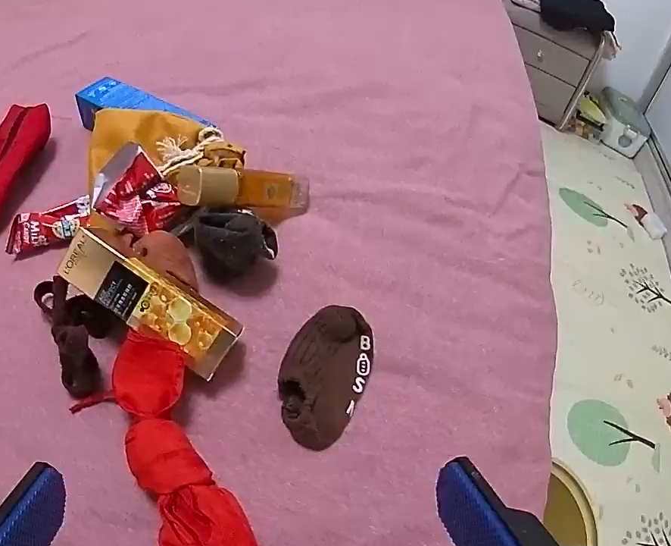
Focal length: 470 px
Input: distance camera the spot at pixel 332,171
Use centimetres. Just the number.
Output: 44.7
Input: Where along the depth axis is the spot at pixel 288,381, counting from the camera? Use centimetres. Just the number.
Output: 28.5
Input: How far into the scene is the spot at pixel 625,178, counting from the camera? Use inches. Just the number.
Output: 62.2
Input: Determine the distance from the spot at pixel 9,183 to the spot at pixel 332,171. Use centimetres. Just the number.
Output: 30.6
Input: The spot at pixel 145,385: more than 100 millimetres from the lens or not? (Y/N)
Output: Y
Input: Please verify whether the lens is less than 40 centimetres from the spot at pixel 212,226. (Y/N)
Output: Y
